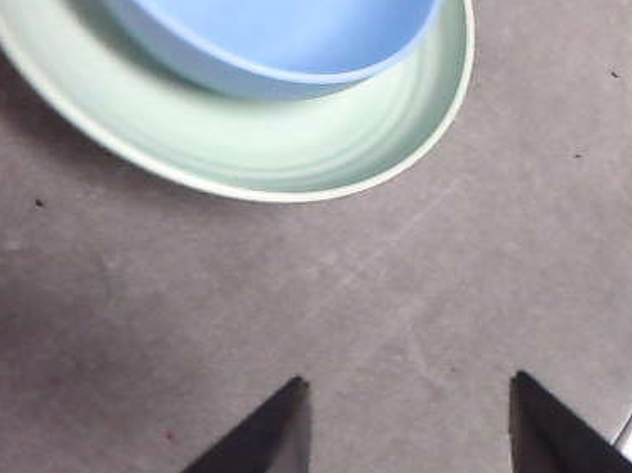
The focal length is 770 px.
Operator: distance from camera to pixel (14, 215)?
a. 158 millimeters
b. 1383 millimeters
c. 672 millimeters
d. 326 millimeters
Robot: d. 326 millimeters
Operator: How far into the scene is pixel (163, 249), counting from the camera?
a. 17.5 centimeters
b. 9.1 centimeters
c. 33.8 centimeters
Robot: c. 33.8 centimeters
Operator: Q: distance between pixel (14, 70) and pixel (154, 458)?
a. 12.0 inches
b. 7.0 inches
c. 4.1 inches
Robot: b. 7.0 inches
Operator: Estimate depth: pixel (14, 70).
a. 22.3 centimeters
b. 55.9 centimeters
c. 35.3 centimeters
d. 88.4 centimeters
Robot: c. 35.3 centimeters
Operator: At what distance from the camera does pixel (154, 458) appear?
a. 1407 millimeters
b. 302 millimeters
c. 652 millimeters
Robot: b. 302 millimeters
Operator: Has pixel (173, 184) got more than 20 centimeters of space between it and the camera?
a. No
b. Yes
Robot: b. Yes
